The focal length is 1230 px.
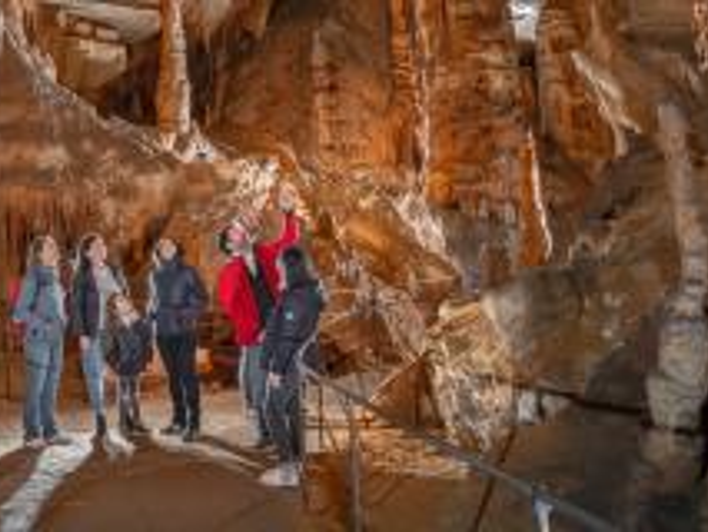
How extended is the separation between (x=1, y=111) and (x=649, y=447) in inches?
311

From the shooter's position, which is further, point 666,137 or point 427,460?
point 427,460

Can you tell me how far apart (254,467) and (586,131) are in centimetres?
1244

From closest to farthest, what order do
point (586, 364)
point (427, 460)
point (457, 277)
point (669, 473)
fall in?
1. point (669, 473)
2. point (586, 364)
3. point (427, 460)
4. point (457, 277)

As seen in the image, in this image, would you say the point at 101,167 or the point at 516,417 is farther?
the point at 101,167

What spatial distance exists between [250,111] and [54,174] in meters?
7.79

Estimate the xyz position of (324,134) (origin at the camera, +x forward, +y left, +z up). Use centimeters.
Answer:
(1747, 45, 186)

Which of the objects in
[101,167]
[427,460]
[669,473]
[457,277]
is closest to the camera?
[669,473]

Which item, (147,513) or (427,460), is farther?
(427,460)

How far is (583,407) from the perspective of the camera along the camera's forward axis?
4.94 m

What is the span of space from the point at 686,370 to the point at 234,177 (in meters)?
8.04

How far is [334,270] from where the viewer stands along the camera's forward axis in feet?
41.4

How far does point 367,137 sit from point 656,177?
11.7 m

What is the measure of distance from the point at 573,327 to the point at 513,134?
9174 mm

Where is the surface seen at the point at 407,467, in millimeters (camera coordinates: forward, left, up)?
(6935, -284, -1121)

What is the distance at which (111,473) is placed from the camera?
5.67 m

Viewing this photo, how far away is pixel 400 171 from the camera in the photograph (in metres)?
17.0

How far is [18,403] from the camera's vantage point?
1005 centimetres

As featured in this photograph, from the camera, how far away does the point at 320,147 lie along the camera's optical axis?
57.3 ft

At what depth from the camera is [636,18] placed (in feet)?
37.6

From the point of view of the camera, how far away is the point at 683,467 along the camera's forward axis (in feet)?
13.9

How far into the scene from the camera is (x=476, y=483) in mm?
5190

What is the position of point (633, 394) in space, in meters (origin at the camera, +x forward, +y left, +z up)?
(4.76, -1.03, -0.48)
